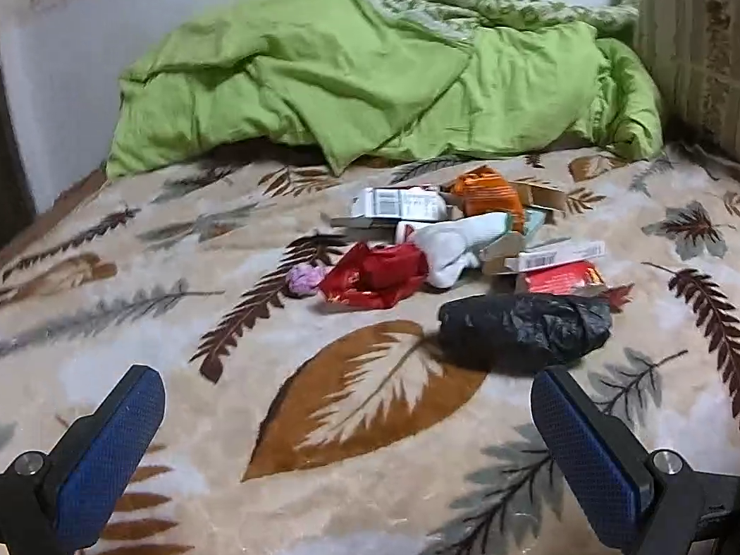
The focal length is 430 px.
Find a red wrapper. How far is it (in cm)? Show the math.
Position in the image: (371, 277)
Edges: (373, 308), (374, 248)
Size in the image = √((374 - 373)² + (308 - 248)²) = 60 px
Actual size ≈ 4.7 cm
Distance from the camera = focal length × actual size / size in the image = 430 × 4.7 / 60 = 33.7 cm
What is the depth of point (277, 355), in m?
0.290
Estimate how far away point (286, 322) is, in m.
0.327
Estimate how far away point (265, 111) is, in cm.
64.2
